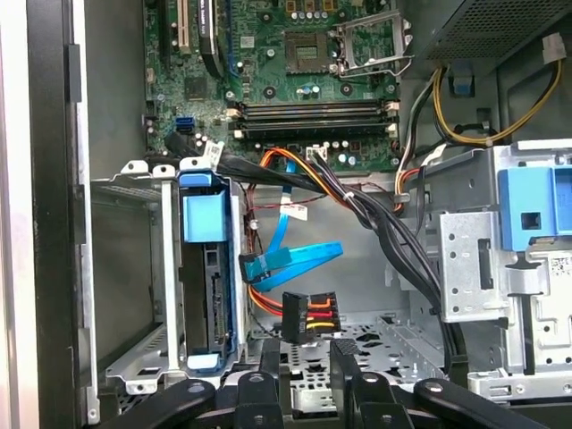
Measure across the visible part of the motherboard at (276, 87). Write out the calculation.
Actual size: about 24.4 cm
Opposite edges: (147, 87), (398, 87)
Apparent size = 398 - 147 = 251 px
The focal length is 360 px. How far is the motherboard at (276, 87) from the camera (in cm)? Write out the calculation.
Distance from the camera = focal length * actual size / apparent size = 360 * 24.4 / 251 = 35.0 cm
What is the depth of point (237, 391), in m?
0.107
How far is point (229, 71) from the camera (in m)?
0.335
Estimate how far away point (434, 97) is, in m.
0.324
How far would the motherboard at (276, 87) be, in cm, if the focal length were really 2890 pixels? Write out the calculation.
Distance from the camera = focal length * actual size / apparent size = 2890 * 24.4 / 251 = 280.9 cm
